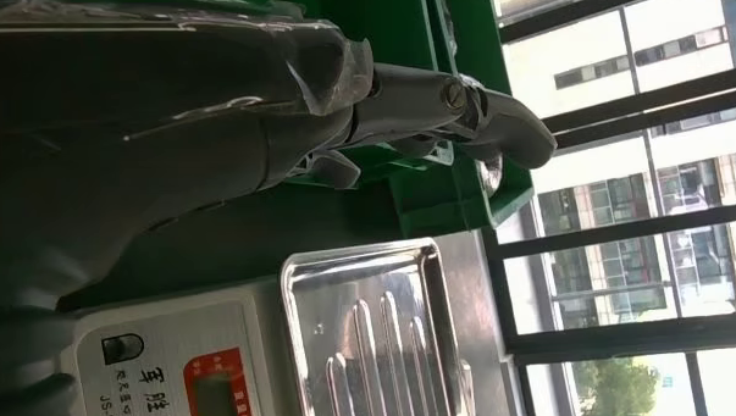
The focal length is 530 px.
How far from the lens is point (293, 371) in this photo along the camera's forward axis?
295 mm

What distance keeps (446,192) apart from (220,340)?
0.363 meters

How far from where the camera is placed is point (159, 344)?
0.270 m

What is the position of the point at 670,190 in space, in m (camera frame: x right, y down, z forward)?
(1.249, -0.073, 2.070)

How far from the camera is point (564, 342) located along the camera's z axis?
237.7 cm

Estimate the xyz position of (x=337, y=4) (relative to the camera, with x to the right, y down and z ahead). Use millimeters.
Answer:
(-31, -220, 592)

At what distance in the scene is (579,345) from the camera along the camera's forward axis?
2.337 m

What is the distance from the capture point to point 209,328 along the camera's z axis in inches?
11.10

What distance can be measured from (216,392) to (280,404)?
35 mm

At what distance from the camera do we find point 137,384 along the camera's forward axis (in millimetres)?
261

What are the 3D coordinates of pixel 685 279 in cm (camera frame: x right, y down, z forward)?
(134.4, 30.3, 209.5)

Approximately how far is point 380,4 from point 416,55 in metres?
0.079

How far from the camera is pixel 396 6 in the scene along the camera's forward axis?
0.558 meters

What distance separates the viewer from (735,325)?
1992 mm

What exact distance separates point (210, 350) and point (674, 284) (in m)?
2.320

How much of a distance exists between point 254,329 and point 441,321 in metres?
0.226

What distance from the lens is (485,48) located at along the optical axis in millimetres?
810

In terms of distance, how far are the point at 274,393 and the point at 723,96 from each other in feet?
7.238
